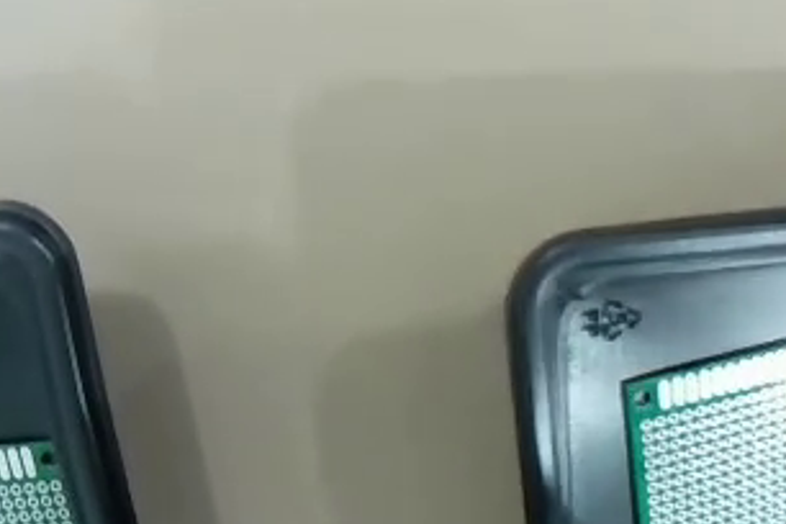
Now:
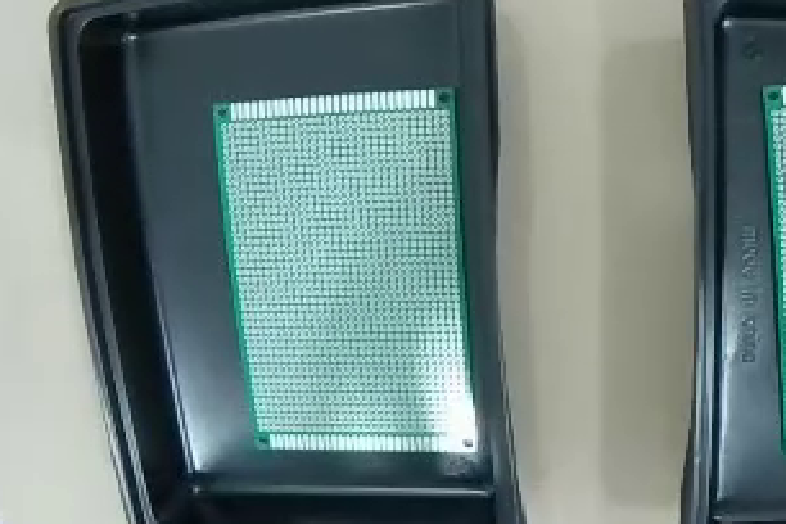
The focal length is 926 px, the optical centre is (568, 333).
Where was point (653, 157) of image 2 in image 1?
[434, 511]
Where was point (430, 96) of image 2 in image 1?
[24, 458]
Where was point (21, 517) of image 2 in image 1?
out of view
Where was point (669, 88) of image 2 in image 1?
[451, 397]
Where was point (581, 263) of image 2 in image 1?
out of view
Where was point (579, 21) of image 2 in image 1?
[276, 298]
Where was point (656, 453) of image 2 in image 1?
out of view
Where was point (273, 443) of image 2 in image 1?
out of view
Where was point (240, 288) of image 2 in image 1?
out of view
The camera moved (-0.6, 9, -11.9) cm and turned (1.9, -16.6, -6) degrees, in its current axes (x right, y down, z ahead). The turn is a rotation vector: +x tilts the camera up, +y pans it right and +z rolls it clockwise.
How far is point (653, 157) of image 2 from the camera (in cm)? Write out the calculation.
In image 1: (434, 511)
Lens distortion: small
Without the rotation = (434, 511) rotated by (-1.9, 16.6, 6) degrees = (684, 542)
Parallax in y = 542 - 157 = 385 px
Pixels from centre = 542 - 333 = 209 px
Depth = (focal length · move down - pixels from centre · move ahead) / parallax = (926 · 9 - 209 · (-11.9)) / 385 = (8334 - (-2487.1)) / 385 = 10821.1 / 385 = 28.1 cm
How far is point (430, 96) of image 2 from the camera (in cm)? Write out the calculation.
In image 1: (24, 458)
Lens distortion: too large to triangulate
Estimated depth ≈ 27.4 cm
